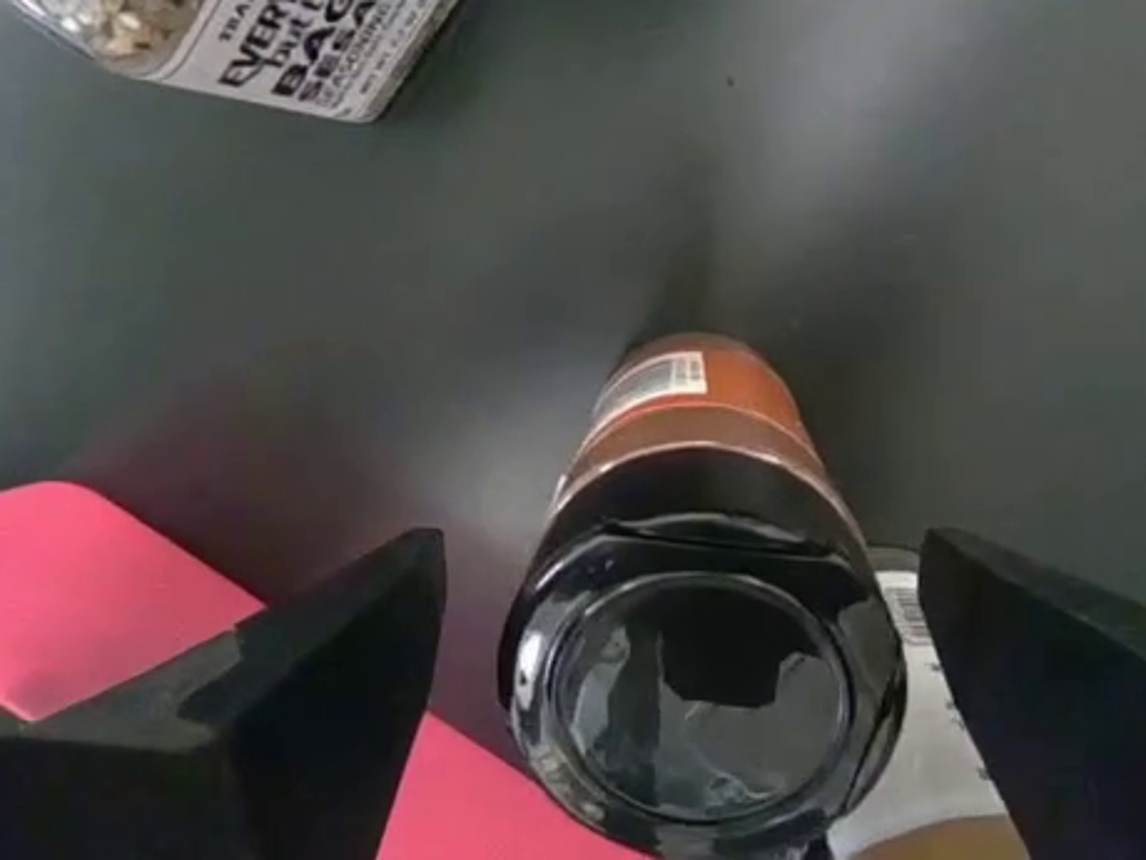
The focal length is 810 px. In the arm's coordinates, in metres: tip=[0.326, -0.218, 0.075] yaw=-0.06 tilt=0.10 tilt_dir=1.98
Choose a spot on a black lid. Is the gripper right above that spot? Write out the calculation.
Black lid: at (706, 686)
Going straight down, the gripper lands at: (687, 559)
Gap right in the image ≈ 0.001 m
Gap up in the image ≈ -0.002 m
Image right, in the arm's axes = (cos(yaw), sin(yaw)) = (cos(-0.06), sin(-0.06)) = (0.998, -0.060)
Image up, in the arm's axes = (-sin(yaw), cos(yaw)) = (0.060, 0.998)
Move = gap right * image right + gap up * image up = 0.001 * (0.998, -0.060) + (-0.002) * (0.060, 0.998) = (0.001, -0.002) m
New position = tip + move = (0.326, -0.218) + (0.001, -0.002) = (0.327, -0.220) m
Length of the move = sqrt(0.001^2 + (-0.002)^2) = 0.002 m
Lined up (within 0.02 m)? 0.002 < 0.02, so yes
